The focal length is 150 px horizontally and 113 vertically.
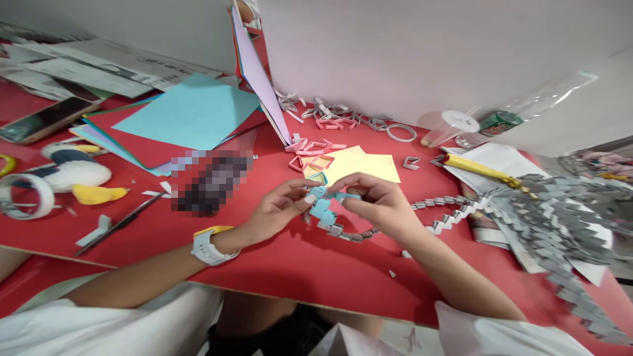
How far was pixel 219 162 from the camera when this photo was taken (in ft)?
0.974

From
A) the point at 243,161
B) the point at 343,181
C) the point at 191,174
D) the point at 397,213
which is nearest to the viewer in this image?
the point at 397,213

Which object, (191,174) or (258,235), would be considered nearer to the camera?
(258,235)

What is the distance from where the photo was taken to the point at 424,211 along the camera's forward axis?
0.337 m

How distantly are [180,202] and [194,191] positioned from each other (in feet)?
0.095

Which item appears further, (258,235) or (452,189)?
(452,189)

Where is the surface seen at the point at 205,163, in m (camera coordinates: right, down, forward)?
(-0.209, -0.039, 0.284)

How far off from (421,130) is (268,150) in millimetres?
486

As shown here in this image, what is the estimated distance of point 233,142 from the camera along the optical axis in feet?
1.198

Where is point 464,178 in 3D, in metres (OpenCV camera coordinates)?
(0.354, -0.004, 0.380)

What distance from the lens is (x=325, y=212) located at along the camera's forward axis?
7.70 inches

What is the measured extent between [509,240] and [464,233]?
0.088m

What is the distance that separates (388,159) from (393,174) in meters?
0.058

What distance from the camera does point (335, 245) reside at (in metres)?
0.273

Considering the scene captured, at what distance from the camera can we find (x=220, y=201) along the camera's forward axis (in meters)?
0.292

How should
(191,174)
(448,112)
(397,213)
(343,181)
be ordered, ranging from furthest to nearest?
(448,112) → (191,174) → (343,181) → (397,213)

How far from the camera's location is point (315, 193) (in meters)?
0.198

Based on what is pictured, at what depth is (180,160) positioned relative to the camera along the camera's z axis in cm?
26.4

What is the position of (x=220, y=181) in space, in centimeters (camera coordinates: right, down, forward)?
(-18.9, 0.7, 29.6)

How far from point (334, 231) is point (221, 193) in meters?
0.234

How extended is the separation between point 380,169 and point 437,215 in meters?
0.179

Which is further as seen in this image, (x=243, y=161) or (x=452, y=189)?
(x=452, y=189)

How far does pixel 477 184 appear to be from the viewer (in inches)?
14.87
